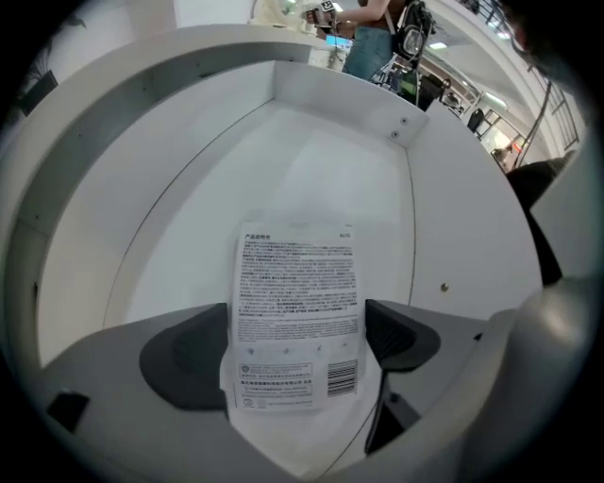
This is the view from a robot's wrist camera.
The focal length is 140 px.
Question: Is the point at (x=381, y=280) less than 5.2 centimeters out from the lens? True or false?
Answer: False.

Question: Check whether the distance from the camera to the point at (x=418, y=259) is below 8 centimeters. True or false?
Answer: False.

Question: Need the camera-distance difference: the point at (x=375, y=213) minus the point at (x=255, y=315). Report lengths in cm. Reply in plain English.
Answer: Measured from the camera, the point at (x=375, y=213) sits behind the point at (x=255, y=315) by 6.0 centimeters.

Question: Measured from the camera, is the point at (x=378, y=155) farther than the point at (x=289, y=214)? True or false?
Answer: True.

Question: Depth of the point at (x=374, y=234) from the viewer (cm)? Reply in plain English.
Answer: The z-distance from the camera to the point at (x=374, y=234) is 13.3 centimeters.

